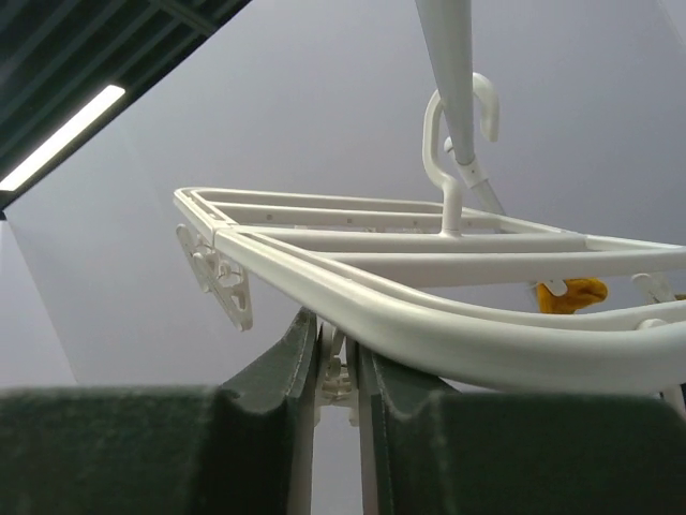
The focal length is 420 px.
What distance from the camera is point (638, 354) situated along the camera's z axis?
98 mm

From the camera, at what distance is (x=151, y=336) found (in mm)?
838

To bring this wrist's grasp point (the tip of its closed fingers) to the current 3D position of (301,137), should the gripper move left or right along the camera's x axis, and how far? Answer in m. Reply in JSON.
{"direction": "left", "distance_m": 0.066}

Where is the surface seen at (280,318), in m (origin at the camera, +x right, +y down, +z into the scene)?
(-0.110, 0.097, 0.736)

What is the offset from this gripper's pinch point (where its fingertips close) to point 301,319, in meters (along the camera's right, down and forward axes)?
(-0.011, -0.002, -0.022)

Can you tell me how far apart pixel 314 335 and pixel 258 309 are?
0.653 metres

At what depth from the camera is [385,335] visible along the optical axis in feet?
0.326

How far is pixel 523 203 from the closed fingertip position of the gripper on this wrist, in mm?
524

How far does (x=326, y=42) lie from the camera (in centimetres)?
65.1

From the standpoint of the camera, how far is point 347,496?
0.724 metres

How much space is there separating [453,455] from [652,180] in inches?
25.46

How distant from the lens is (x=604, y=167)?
55.4 cm

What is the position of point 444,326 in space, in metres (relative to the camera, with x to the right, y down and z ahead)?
(0.023, 0.015, 0.095)

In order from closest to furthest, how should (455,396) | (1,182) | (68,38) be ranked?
(455,396) → (68,38) → (1,182)

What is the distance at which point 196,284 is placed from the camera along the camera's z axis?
2.580 feet

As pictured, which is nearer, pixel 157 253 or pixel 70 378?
pixel 157 253

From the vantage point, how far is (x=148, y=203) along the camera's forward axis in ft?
2.646

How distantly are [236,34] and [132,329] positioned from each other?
59.7cm

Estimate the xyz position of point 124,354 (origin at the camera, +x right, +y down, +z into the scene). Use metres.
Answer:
(-0.453, 0.191, 0.867)

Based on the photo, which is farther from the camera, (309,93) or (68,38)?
(68,38)

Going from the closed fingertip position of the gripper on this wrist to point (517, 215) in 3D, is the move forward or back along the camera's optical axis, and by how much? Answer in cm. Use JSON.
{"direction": "forward", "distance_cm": 44.9}

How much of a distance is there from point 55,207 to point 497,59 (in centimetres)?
90.6

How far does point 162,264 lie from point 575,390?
820mm

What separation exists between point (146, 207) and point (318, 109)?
394 mm

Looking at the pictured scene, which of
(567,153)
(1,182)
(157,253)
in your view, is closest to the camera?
(567,153)

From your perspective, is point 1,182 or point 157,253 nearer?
point 157,253

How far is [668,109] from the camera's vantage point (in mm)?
521
